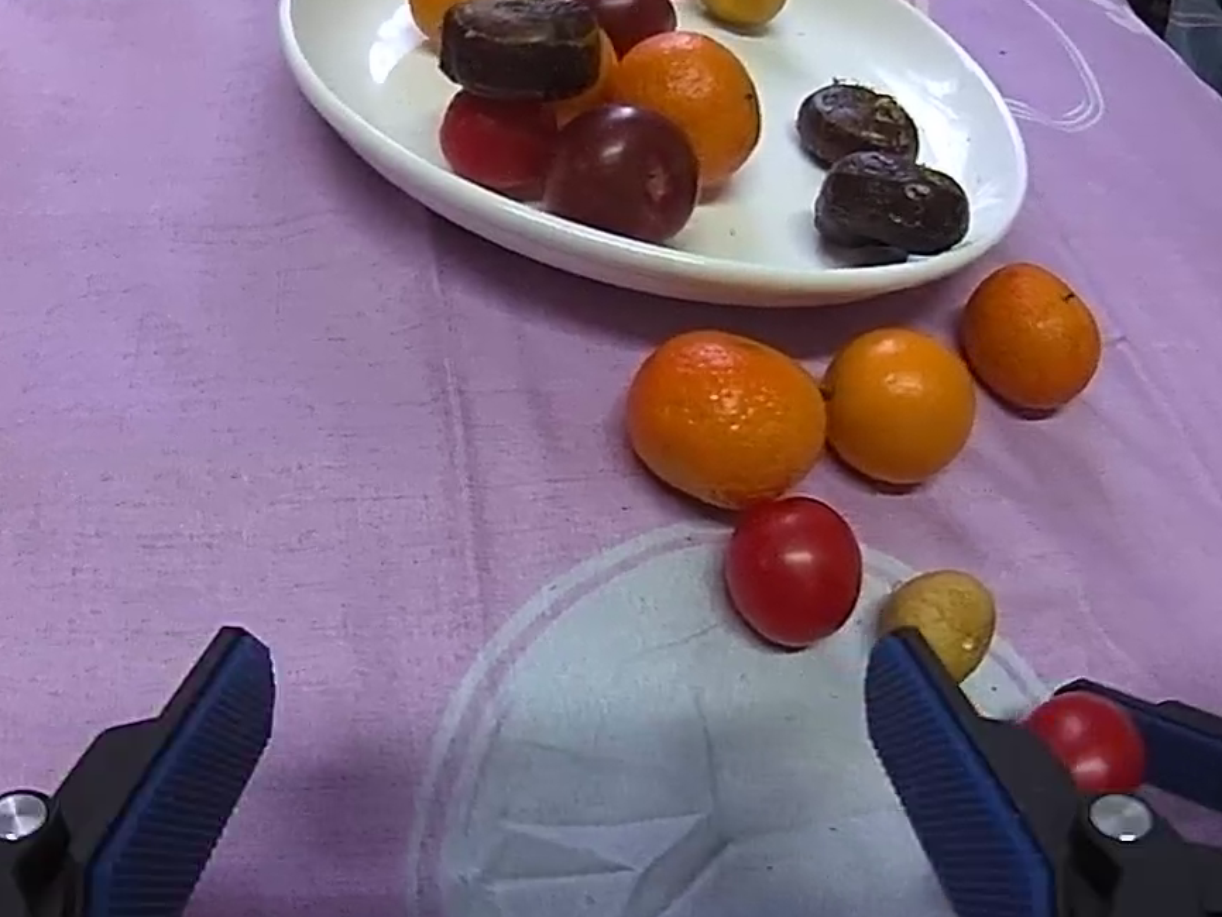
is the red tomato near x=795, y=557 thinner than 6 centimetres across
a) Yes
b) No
a
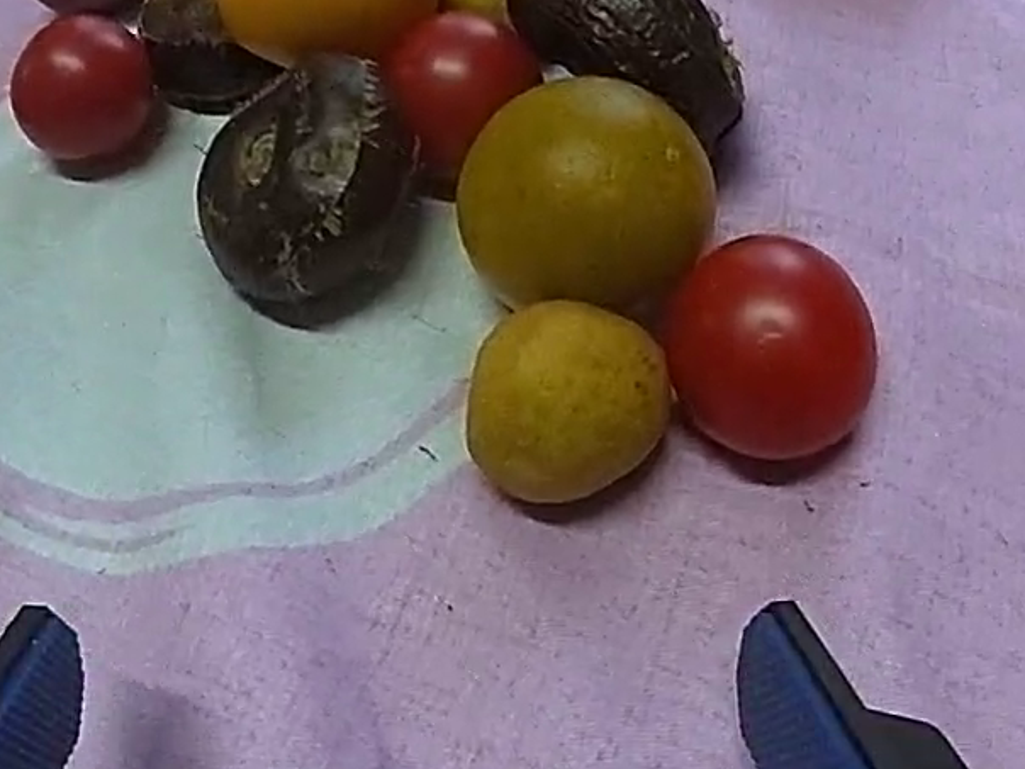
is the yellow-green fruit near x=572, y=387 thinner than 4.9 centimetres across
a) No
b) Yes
b
